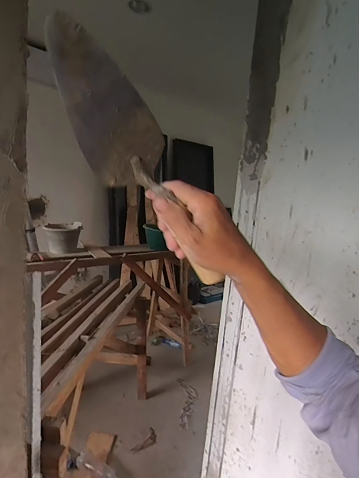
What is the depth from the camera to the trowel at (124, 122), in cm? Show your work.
Edges: (48, 16), (186, 209)
Physical size across the view: about 25.9 cm
Apparent size = sqrt((186 - 48)^2 + (209 - 16)^2) = 237 px
Focal length: about 280 px
Distance from the camera = focal length * physical size / apparent size = 280 * 25.9 / 237 = 30.6 cm
